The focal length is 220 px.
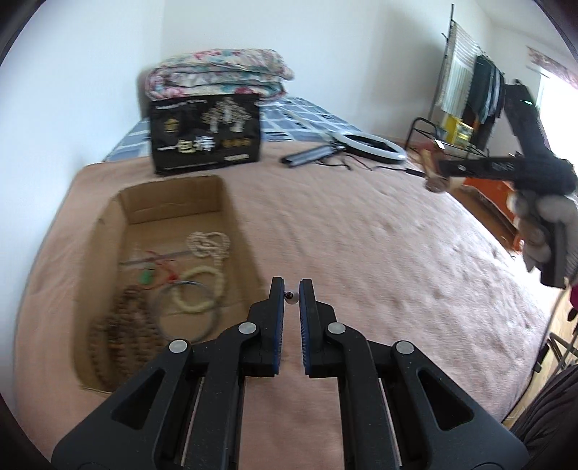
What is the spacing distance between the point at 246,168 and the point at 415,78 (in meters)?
2.190

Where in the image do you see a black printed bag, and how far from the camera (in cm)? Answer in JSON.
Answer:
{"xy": [206, 133], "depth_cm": 38.6}

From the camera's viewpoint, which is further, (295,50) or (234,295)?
(295,50)

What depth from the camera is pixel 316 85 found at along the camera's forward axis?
144.9 cm

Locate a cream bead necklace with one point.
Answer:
[213, 249]

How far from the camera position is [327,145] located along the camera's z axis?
543mm

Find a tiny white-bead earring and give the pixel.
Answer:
(292, 297)

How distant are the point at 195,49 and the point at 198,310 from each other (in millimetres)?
1557

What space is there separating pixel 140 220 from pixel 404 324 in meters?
0.380

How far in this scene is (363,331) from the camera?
8.20 inches

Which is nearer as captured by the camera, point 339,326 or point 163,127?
point 339,326

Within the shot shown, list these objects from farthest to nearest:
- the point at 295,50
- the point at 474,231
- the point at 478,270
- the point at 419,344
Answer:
the point at 295,50
the point at 474,231
the point at 478,270
the point at 419,344

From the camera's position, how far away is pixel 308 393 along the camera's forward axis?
0.516ft

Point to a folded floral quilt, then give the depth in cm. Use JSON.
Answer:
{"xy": [217, 77], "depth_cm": 84.5}

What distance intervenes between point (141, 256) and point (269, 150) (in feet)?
1.267

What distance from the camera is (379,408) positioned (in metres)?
0.040

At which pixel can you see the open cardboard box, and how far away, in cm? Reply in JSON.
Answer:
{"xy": [173, 191], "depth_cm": 27.8}

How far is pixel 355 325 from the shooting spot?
213mm

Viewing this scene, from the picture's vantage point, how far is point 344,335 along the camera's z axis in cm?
7.2

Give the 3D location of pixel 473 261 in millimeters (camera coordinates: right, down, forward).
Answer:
(345, 63, 311)

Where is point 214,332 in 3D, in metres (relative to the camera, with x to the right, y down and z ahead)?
(-0.072, 0.098, 0.186)

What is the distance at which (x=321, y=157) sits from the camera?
0.522 metres
